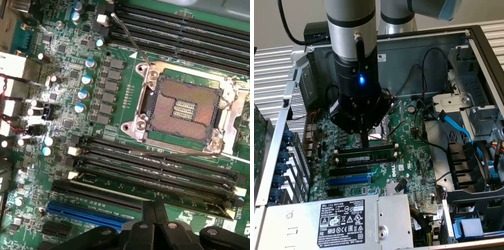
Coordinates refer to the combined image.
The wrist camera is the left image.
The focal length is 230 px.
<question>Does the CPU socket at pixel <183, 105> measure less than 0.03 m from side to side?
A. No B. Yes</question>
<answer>A</answer>
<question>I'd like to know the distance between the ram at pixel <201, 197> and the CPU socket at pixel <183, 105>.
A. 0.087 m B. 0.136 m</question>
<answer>A</answer>
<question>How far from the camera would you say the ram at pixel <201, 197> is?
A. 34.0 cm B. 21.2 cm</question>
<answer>B</answer>
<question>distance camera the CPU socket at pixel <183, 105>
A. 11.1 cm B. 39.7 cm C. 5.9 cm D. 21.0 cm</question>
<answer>D</answer>
